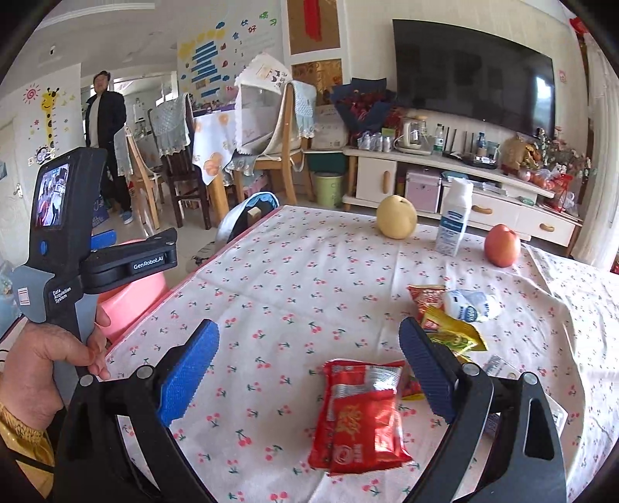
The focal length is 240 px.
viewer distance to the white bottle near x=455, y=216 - 34.3 centimetres
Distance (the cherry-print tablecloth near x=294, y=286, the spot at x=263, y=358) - 12.4 centimetres
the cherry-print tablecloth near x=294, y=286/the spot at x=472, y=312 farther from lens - the cherry-print tablecloth near x=294, y=286
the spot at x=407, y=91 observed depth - 120.5 centimetres
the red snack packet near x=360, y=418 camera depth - 14.9 centimetres
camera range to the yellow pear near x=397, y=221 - 40.8 centimetres
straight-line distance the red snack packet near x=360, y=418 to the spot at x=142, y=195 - 223.5 centimetres
